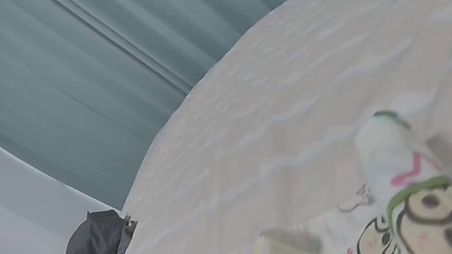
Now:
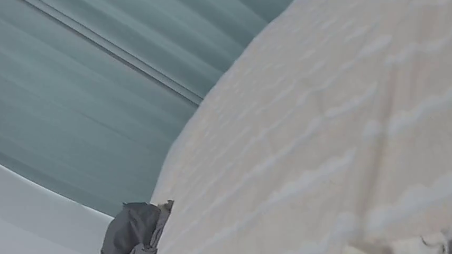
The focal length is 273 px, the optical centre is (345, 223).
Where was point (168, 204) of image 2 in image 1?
[131, 226]
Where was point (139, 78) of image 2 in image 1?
[127, 60]
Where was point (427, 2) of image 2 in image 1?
out of view
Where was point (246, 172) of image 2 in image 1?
out of view
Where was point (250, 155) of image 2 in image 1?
[198, 230]
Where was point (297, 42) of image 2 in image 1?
[286, 52]
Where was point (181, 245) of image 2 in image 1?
out of view
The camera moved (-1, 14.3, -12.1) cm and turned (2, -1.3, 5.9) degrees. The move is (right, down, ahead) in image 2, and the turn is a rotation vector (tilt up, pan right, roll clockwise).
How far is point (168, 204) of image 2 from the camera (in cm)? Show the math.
Match in image 1: (131, 226)
Lens distortion: too large to triangulate
Estimated depth ≈ 72.4 cm
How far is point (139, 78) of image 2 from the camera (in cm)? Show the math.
Match in image 1: (127, 60)
Lens distortion: too large to triangulate
Estimated depth ≈ 124.0 cm
